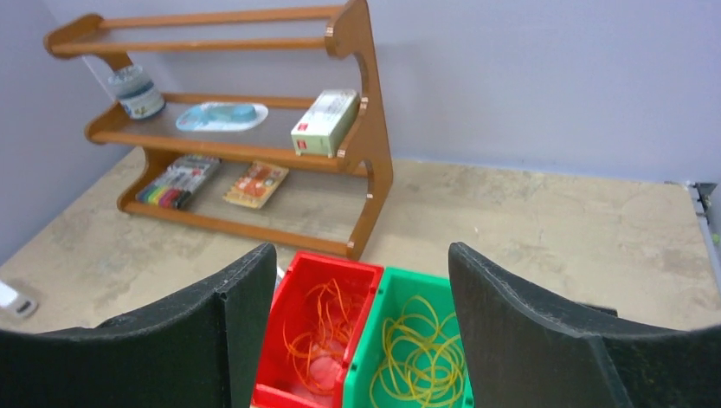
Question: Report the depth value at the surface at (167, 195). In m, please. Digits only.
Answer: 0.70

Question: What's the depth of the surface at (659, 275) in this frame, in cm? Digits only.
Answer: 46

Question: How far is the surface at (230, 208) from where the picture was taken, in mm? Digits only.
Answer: 690

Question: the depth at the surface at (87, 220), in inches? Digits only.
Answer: 29

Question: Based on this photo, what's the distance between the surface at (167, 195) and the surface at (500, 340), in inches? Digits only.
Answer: 29

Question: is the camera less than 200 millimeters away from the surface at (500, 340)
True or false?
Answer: true

